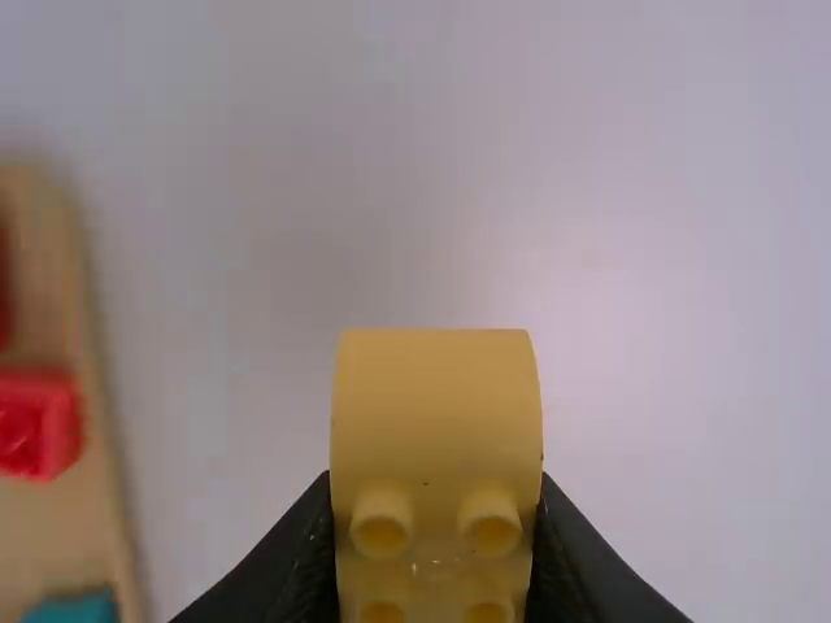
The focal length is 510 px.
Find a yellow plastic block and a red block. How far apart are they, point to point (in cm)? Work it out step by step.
Yellow plastic block: at (434, 401), depth ≈ 7.3 cm
Red block: at (52, 421), depth ≈ 16.9 cm
Gap across the image ≈ 13.0 cm
Depth gap = 16.9 - 7.3 = 9.6 cm
Distance = √(gap across the image² + depth gap²) = √(13.0² + 9.6²) = 16.2 cm
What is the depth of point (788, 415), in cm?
19.6
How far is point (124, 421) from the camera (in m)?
0.192
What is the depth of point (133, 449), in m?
0.196
